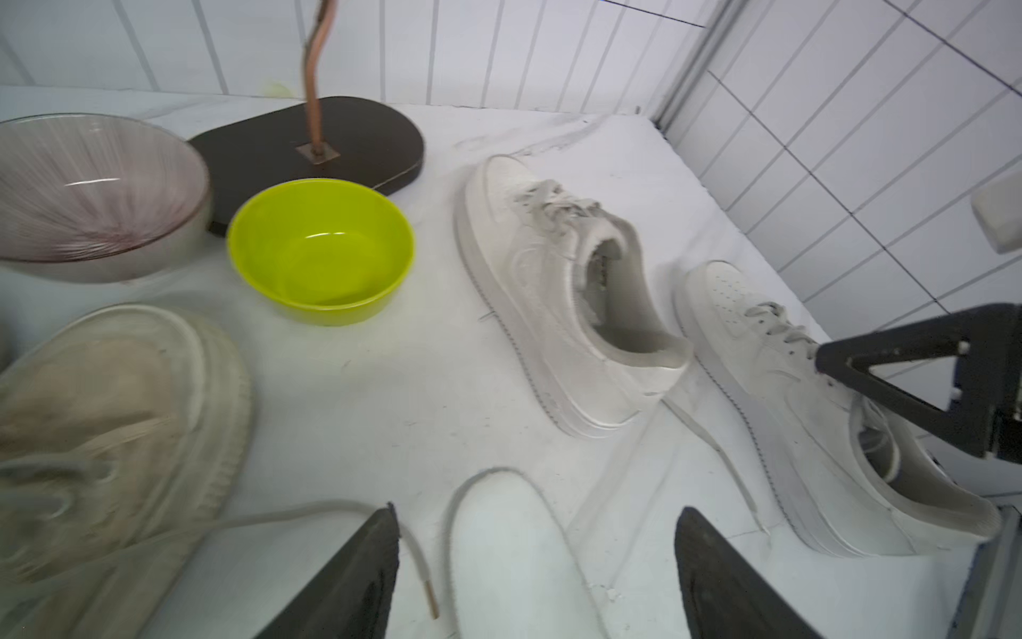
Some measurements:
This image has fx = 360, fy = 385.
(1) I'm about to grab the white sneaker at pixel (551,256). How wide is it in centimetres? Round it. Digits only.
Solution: 13
